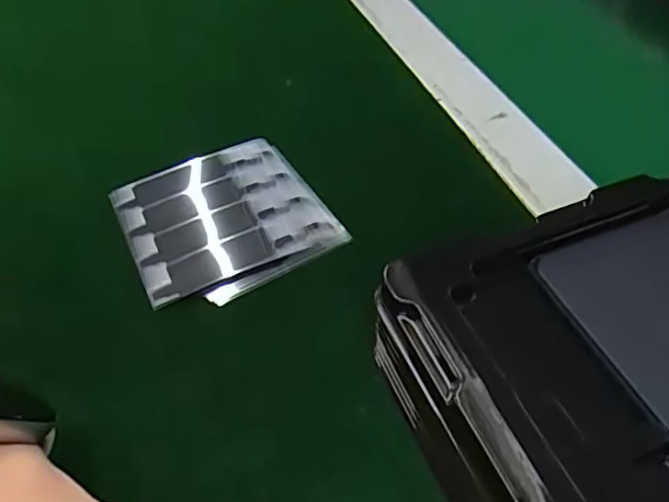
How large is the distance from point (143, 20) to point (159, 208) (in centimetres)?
59.1

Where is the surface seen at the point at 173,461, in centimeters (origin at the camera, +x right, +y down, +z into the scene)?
(-6.0, 7.9, 21.4)

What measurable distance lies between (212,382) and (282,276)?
6.0cm

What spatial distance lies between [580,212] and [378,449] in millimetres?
121

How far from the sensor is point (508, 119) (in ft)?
1.12

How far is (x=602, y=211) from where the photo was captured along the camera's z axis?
219 mm

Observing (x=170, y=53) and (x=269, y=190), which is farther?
(x=170, y=53)

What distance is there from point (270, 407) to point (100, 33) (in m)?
0.77

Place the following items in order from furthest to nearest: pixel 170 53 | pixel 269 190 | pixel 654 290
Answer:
pixel 170 53 → pixel 269 190 → pixel 654 290

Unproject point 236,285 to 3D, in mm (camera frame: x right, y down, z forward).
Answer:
(-46, 16, 267)

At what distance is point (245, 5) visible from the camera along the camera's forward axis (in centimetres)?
76.7

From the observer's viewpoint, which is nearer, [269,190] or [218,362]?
[218,362]

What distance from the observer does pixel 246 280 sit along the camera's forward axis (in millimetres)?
269

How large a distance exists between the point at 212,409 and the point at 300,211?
10.9 centimetres

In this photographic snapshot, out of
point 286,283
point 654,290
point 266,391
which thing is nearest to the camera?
point 654,290

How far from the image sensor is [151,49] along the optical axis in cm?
84.1

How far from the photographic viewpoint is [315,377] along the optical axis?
0.24m

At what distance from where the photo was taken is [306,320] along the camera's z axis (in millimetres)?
253

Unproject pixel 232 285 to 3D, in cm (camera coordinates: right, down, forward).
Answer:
(-4.8, 1.6, 26.5)

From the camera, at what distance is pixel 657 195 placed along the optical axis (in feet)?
0.73

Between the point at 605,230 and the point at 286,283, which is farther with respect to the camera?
the point at 286,283

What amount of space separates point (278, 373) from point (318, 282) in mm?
47

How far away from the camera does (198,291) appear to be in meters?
0.26
